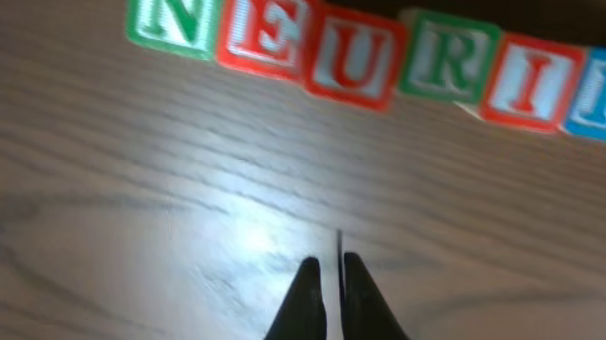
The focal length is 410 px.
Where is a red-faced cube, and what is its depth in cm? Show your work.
Location: (352, 71)
Edges: (344, 102), (366, 13)
Size in pixels = √((366 − 344)² + (102 − 13)²) = 92 px
Real size ≈ 3.0 cm
Depth = focal length × real size ÷ size in pixels = 410 × 3.0 ÷ 92 = 13.4 cm
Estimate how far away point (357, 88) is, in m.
0.138
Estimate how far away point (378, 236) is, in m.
0.190
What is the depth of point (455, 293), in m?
0.199
